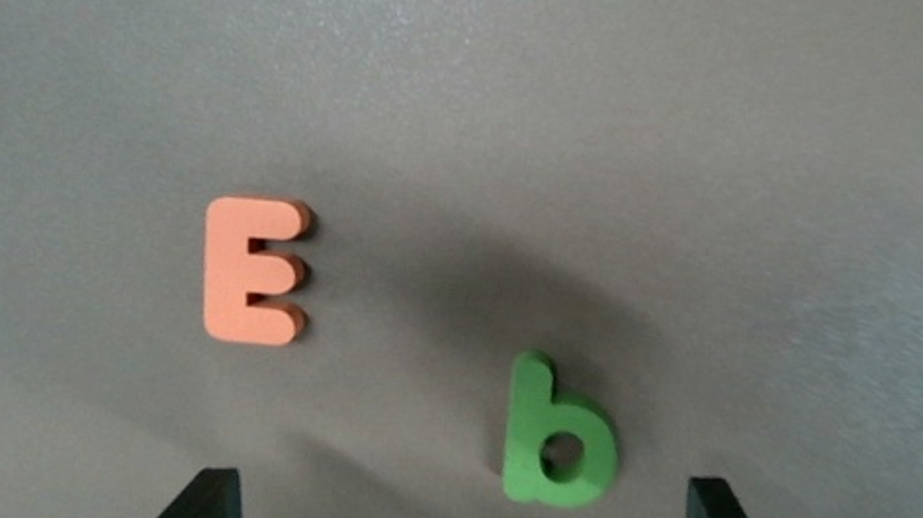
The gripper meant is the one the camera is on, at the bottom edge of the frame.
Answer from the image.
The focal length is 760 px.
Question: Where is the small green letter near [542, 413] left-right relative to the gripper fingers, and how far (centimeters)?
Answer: 1.7 centimeters right

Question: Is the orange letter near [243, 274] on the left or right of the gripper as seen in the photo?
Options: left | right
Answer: left

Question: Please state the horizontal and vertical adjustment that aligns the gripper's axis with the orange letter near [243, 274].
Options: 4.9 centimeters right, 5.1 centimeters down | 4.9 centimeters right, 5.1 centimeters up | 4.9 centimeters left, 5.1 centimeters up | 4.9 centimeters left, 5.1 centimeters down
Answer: 4.9 centimeters left, 5.1 centimeters up

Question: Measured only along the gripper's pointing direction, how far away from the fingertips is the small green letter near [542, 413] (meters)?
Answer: 0.009 meters

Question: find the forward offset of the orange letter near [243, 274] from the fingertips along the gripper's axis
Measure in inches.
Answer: 0.3 inches

